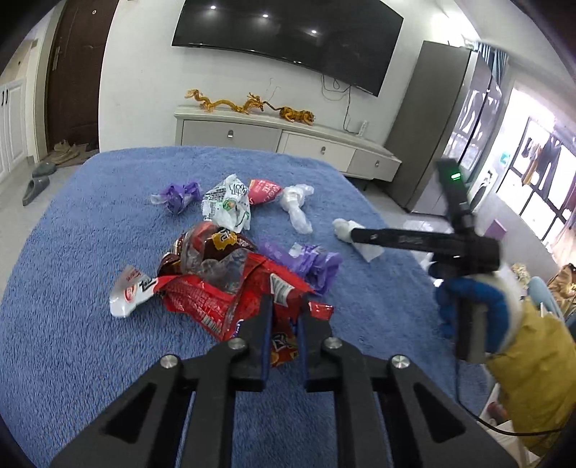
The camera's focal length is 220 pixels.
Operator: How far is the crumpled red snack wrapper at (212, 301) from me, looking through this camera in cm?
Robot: It's 13.5 cm away.
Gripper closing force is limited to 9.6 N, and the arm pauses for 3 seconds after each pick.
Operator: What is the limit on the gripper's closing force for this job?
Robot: The gripper's closing force is limited to 9.6 N.
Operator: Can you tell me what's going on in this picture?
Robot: Crumpled wrappers and bits of plastic or tissue lie on a blue textured surface in a living room, with a black gripper in front and someone in yellow holding another black device at the right.
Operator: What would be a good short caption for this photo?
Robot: Robot gripper among crumpled wrappers
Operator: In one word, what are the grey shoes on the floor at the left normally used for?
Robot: Walking
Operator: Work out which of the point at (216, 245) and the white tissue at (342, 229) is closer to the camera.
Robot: That's the point at (216, 245).
